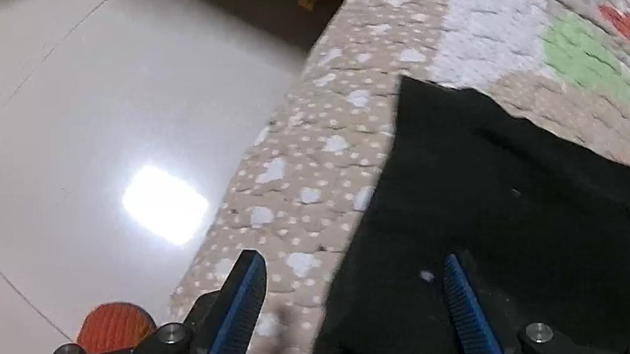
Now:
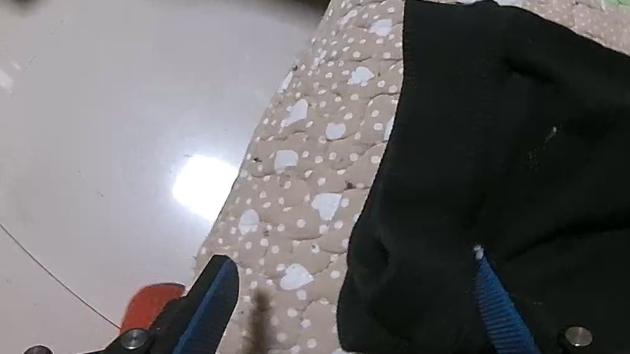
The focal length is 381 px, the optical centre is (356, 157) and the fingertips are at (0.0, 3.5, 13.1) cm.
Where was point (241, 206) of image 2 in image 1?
[217, 253]
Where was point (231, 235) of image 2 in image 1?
[208, 280]
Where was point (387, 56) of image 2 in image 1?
[361, 128]
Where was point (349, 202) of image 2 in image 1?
[321, 263]
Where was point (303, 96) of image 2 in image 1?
[280, 155]
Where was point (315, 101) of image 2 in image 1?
[291, 163]
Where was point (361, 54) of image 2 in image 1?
[337, 122]
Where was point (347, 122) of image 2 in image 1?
[321, 188]
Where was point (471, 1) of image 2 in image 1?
[444, 84]
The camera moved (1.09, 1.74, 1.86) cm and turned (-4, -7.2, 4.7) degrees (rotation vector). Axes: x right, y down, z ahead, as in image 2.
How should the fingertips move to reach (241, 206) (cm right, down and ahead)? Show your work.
Match in image 1: (217, 253)
Lens distortion: too large to triangulate
Depth ≈ 17.1 cm
Right of the camera ≈ -5.3 cm
Down from the camera ≈ 2.3 cm
Offset = (right, down, depth) - fingertips = (-5.3, 2.3, 17.1) - (0.0, 3.5, 13.1) = (-5.3, -1.2, 4.0) cm
Would the fingertips close on that exact spot? no
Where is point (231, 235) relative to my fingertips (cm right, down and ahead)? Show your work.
Match in image 1: (208, 280)
Lens distortion: too large to triangulate
Depth ≈ 16.2 cm
Right of the camera ≈ -5.6 cm
Down from the camera ≈ 3.5 cm
Offset = (right, down, depth) - fingertips = (-5.6, 3.5, 16.2) - (0.0, 3.5, 13.1) = (-5.6, 0.0, 3.1) cm
Would the fingertips close on that exact spot? no
